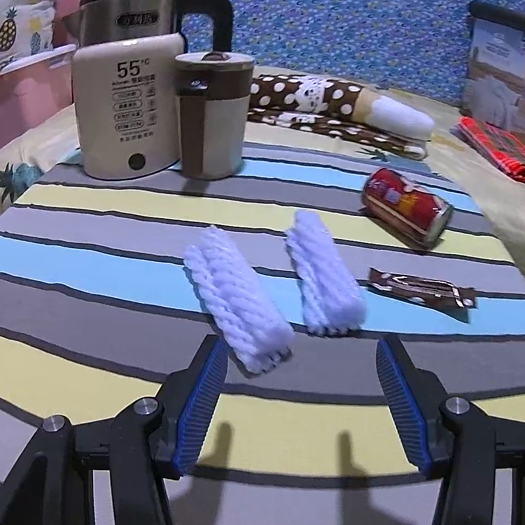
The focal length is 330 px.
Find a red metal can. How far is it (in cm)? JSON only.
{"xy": [417, 214], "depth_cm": 29.3}
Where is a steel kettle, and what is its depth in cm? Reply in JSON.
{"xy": [109, 16], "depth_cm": 22.4}
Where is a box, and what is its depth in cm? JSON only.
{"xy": [522, 72], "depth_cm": 88.2}
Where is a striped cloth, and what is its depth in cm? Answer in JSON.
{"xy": [497, 145], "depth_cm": 84.7}
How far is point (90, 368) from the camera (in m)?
0.163
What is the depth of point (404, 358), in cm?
9.9
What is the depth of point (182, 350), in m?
0.189
